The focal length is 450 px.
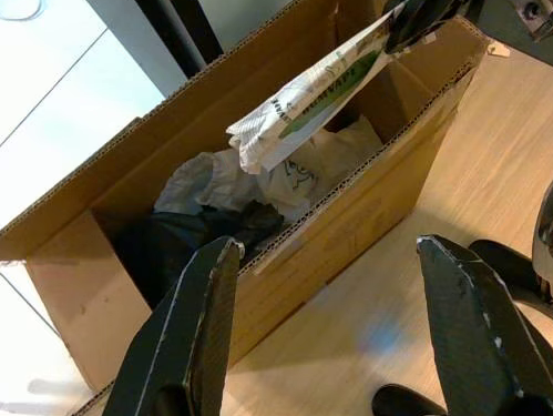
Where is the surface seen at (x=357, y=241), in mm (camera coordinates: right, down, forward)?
(100, 41, 550)

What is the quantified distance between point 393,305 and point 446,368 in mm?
592

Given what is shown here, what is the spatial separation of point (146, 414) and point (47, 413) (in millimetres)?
784

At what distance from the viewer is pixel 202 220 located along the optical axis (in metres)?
0.505

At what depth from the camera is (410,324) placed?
64.0 centimetres

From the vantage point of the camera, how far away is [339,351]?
0.650 meters

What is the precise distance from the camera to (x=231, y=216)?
1.685ft

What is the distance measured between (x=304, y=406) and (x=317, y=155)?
0.358 metres

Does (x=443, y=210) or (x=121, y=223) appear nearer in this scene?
(x=121, y=223)

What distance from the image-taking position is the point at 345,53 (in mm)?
234

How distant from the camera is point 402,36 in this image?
0.240 m

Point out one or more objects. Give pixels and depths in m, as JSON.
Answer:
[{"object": "wrapper", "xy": [309, 104], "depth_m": 0.258}]

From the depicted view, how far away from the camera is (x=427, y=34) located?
0.891 ft

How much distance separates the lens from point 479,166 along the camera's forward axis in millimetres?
685

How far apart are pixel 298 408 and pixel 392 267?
9.64 inches

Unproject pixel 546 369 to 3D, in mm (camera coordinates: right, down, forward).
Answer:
(41, 25, 66)

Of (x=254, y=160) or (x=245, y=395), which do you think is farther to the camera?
(x=245, y=395)

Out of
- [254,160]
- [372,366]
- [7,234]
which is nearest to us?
[254,160]
